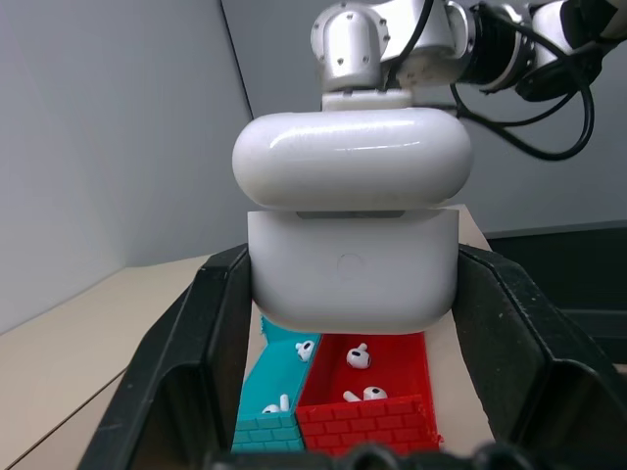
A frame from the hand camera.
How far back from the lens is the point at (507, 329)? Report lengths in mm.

about 67 millimeters

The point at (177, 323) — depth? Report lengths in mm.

about 66 millimeters

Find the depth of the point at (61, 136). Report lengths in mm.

about 797 millimeters

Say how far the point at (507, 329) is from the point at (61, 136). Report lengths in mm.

about 949 millimeters

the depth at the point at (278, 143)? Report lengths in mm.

about 75 millimeters

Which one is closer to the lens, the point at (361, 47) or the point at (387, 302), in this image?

the point at (387, 302)

